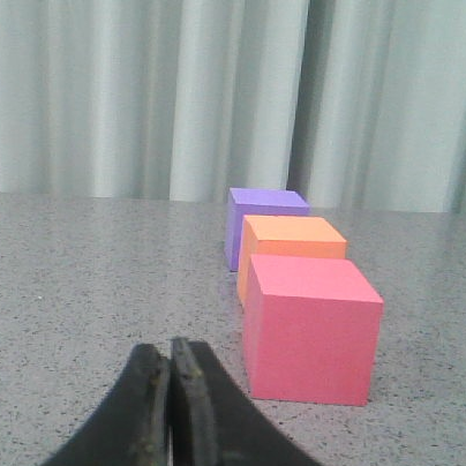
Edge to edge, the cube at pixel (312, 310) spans 7.4 centimeters.
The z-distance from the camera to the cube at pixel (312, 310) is 28.3 centimeters.
